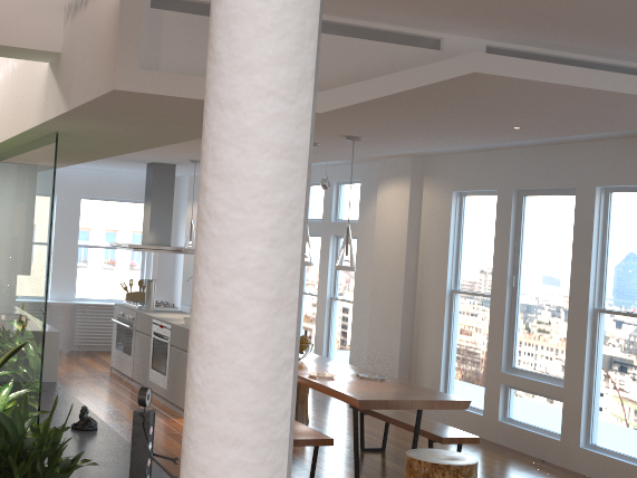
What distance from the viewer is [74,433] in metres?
6.40

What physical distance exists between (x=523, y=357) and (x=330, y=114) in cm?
394

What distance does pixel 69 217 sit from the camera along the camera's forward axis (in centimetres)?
1348

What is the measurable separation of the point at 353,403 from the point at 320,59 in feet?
10.3

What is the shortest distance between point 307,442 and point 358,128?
217 cm

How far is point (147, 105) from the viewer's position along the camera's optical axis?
4.15 metres

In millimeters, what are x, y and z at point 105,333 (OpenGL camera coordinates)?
(-3000, -1331, -13747)

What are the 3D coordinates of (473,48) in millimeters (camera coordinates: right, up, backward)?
(700, 865, -4582)

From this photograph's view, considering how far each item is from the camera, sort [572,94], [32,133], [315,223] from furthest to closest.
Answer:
[315,223] → [32,133] → [572,94]

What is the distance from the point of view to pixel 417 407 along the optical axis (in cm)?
685

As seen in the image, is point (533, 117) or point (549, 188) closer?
point (533, 117)

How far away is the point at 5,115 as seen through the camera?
641cm

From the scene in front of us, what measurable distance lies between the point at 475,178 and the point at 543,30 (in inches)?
217

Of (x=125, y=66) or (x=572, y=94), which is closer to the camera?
(x=125, y=66)

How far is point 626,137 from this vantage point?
26.4ft

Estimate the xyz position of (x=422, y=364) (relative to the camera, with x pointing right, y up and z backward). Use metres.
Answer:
(1.07, -1.31, -10.49)

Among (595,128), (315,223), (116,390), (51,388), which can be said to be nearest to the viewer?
(595,128)

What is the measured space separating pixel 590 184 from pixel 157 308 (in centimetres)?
509

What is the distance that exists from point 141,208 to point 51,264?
1535mm

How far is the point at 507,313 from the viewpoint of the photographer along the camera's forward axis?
930cm

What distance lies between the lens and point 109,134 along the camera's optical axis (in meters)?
5.53

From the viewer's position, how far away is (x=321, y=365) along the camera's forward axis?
8324 mm

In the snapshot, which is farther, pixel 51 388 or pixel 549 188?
pixel 549 188
